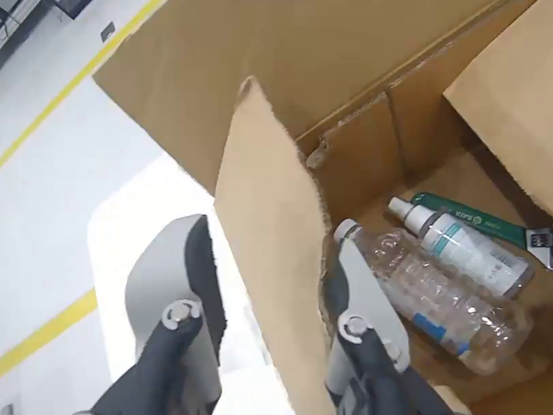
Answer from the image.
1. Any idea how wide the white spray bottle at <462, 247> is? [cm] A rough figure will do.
4cm.
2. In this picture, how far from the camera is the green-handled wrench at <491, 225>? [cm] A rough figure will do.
30cm.
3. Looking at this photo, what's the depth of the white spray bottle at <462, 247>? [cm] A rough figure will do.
27cm.
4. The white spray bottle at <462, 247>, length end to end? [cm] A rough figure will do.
13cm.
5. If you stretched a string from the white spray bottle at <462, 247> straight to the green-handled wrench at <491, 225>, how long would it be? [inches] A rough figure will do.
2in.
